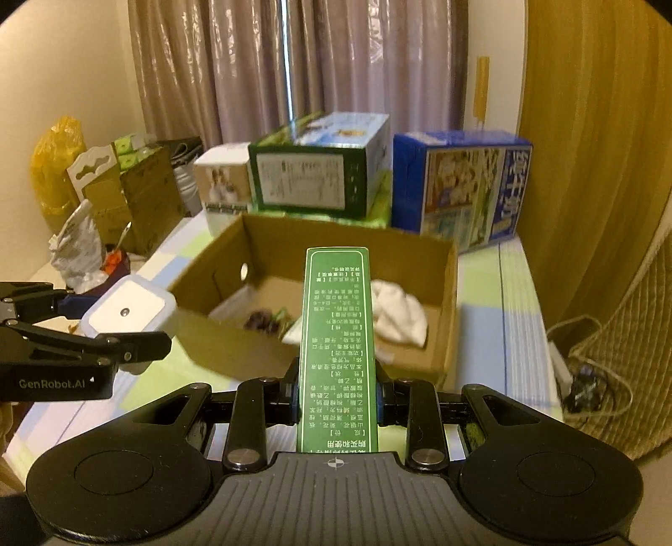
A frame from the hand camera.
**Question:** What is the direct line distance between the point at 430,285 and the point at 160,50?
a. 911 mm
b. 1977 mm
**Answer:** b

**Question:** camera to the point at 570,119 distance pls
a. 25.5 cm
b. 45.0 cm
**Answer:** b

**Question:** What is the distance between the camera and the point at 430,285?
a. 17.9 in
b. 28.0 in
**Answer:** a

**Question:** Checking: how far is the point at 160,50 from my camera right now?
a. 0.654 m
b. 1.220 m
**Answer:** b

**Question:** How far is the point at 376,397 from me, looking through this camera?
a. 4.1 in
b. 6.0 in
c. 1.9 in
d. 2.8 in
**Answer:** a

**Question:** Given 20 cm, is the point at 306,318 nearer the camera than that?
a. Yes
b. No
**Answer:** a

